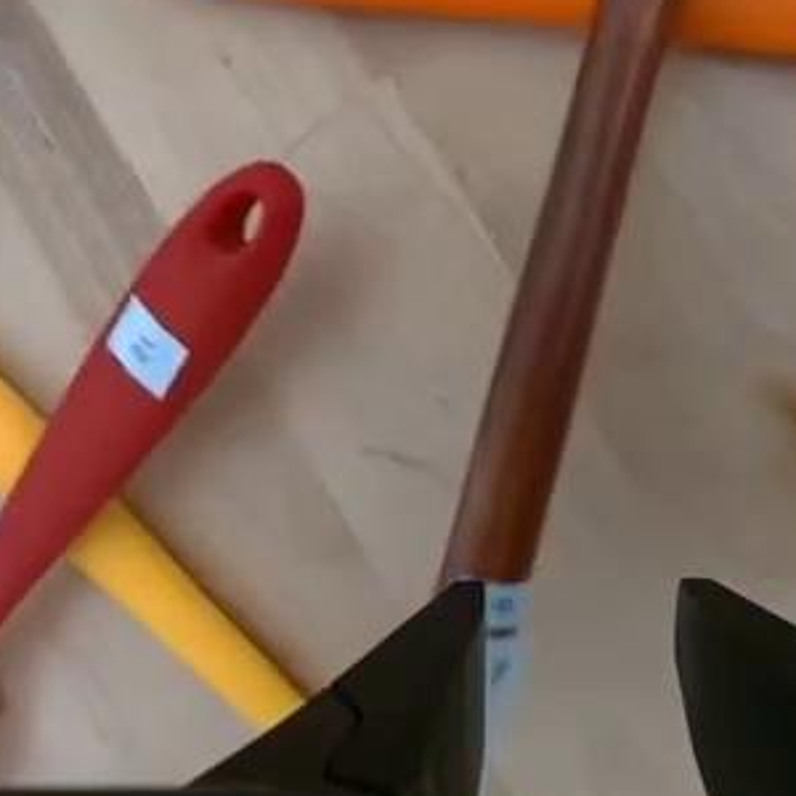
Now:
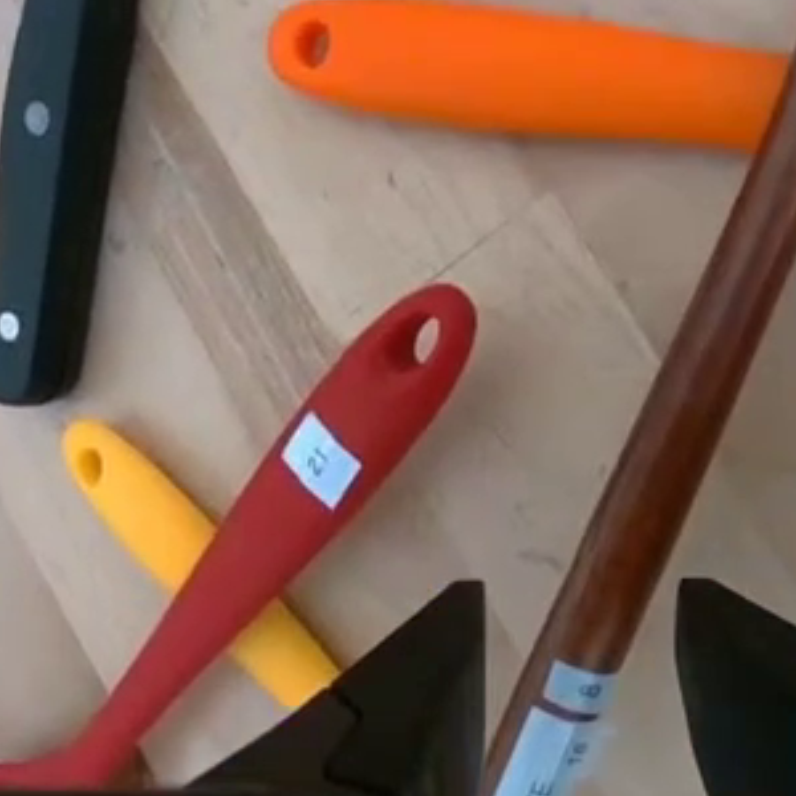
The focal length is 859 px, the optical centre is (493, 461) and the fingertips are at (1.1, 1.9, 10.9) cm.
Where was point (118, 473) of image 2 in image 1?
out of view
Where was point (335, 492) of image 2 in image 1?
[163, 380]
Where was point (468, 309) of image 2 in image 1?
[294, 188]
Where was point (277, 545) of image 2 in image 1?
[108, 441]
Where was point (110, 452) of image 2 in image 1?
out of view
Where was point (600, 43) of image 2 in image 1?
out of view
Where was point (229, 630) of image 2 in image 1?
[65, 533]
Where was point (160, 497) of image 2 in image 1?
out of view
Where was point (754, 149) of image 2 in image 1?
[588, 27]
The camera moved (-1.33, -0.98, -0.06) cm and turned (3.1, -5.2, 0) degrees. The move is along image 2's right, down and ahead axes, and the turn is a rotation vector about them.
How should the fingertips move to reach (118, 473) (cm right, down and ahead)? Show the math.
Match in image 1: out of view, so can't triangulate
Depth ~ 16.9 cm
Right of the camera = (x - centre x) * depth / focal length = (118 - 493) * 16.9 / 859 = -7.4 cm
Down from the camera = (y - centre y) * depth / focal length = (473 - 461) * 16.9 / 859 = 0.2 cm
From the fingertips = (right, down, depth) - fingertips = (-7.4, 0.2, 16.9) - (1.1, 1.9, 10.9) = (-8.5, -1.7, 6.0) cm
Would the fingertips close on that exact spot? no
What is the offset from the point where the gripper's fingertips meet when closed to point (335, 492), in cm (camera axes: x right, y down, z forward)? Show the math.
Match in image 1: (163, 380)
Lens distortion: small
Without the rotation = (163, 380) rotated by (-3.1, 5.2, 0) degrees = (251, 428)
Shift in x = 251 - 335 = -84 px
Pixels from centre = 251 - 493 = -242 px
Depth = (focal length * move right - pixels from centre * move ahead) / shift = (859 * (-1.33) - (-242) * (-0.06)) / (-84) = (-1142.47 - 14.52) / (-84) = -1156.99 / (-84) = 13.8 cm
Right of the camera = (x - centre x) * depth / focal length = (335 - 493) * 13.8 / 859 = -2.5 cm
Down from the camera = (y - centre y) * depth / focal length = (492 - 461) * 13.8 / 859 = 0.5 cm
From the fingertips = (right, down, depth) - fingertips = (-2.5, 0.5, 13.8) - (1.1, 1.9, 10.9) = (-3.6, -1.4, 2.9) cm
Would the fingertips close on that exact spot? no
